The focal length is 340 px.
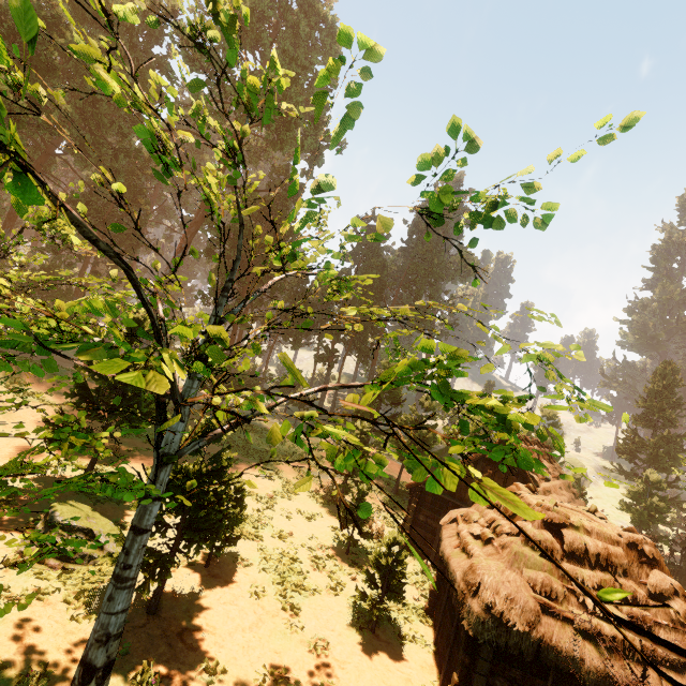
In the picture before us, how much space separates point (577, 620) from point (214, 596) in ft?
36.7

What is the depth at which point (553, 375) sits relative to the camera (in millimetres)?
5578

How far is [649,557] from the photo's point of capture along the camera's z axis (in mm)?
10047

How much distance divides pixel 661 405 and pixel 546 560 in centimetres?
4872

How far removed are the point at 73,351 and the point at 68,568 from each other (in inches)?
1533

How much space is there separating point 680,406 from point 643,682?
172 ft

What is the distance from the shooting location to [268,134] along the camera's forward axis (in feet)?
103

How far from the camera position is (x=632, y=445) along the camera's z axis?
46156 mm

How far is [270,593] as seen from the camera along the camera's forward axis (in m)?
13.1

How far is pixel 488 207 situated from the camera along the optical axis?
4547 mm

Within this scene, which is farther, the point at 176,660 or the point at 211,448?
the point at 211,448

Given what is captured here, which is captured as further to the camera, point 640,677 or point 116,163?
point 116,163

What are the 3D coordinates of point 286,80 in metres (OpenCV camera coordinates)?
(-1.33, -6.20, 8.11)

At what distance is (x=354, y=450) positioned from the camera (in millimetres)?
4156

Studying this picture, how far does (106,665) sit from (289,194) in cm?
810

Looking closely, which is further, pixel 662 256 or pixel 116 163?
pixel 662 256

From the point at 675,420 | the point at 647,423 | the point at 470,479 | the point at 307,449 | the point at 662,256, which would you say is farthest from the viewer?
the point at 662,256

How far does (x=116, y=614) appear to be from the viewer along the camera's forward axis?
5.77 m

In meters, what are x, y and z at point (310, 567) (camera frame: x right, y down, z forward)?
(-1.49, 10.24, 15.65)

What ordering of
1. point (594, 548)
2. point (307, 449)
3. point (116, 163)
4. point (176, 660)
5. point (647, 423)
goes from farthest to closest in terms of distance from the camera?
point (647, 423) → point (116, 163) → point (594, 548) → point (176, 660) → point (307, 449)

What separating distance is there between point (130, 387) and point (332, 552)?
12.8 metres

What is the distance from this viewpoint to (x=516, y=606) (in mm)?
8883

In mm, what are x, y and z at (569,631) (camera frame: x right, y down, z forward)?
(5742, 7317, 8688)
